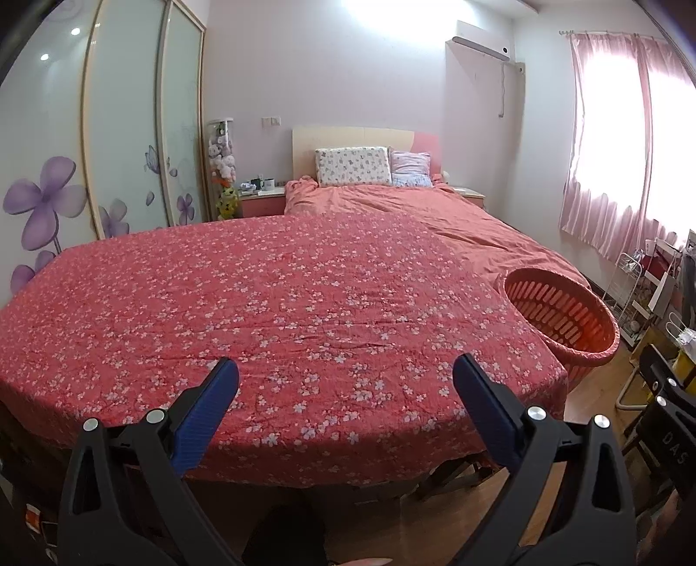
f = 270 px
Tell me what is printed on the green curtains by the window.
The curtains are pink, not green.

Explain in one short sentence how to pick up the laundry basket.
Grip it firmly by its rim and lift it straight up.

Given pixel (231, 169) and the red flowered cloth at pixel (270, 313), return the one closer to the camera.
It's the red flowered cloth at pixel (270, 313).

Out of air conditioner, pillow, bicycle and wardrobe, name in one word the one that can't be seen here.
Bicycle

